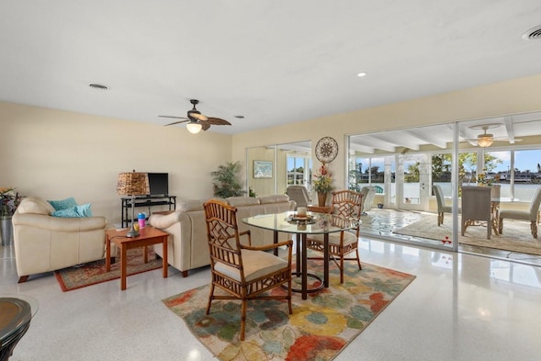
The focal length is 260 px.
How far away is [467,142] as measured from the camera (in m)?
4.52

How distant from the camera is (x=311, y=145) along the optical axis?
635 centimetres

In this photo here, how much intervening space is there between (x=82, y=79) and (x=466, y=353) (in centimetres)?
532

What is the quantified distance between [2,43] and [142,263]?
2997 millimetres

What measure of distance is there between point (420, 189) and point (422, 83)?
10.1 feet

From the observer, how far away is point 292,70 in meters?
3.47

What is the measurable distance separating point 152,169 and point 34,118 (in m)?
2.53

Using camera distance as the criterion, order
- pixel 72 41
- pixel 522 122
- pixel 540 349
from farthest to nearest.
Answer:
pixel 522 122 → pixel 72 41 → pixel 540 349

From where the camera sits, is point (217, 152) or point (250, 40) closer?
point (250, 40)

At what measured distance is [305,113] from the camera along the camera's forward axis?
579 centimetres

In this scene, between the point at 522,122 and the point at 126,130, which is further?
the point at 126,130

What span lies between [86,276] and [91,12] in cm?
289

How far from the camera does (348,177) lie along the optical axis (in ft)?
18.9

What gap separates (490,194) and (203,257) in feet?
16.4

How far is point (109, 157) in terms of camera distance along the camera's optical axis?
6049mm

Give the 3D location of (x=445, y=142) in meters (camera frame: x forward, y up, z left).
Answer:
(4.93, 0.72, -3.33)

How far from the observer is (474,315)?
232cm

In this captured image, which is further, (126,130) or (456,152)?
(126,130)

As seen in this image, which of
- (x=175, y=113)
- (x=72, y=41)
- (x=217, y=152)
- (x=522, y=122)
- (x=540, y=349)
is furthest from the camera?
(x=217, y=152)

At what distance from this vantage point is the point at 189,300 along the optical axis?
99.1 inches

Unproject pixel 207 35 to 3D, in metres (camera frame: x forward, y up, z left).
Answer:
(2.59, 1.48, 0.65)

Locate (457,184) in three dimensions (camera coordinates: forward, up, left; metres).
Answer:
(4.57, -0.06, -3.29)

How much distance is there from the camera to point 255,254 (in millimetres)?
2437
